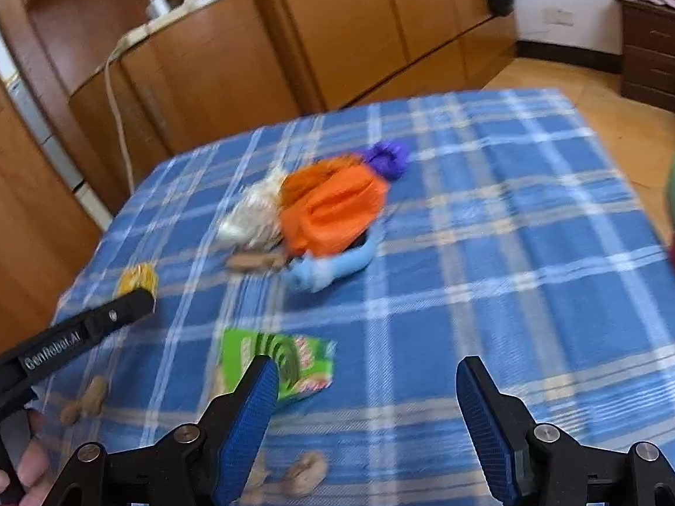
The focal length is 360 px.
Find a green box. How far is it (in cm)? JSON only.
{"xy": [305, 358], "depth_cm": 18.8}
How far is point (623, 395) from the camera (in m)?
0.132
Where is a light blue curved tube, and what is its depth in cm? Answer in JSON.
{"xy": [308, 274], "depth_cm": 19.2}
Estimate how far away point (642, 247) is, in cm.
18.0
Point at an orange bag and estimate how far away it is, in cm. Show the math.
Pixel: (325, 221)
Endpoints: (287, 249), (384, 180)
Apparent size = √((384 - 287)² + (249 - 180)²) = 119 px
Actual size ≈ 6.9 cm
Depth = focal length · actual size / apparent size = 360 · 6.9 / 119 = 20.9 cm
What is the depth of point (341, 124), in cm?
37.9
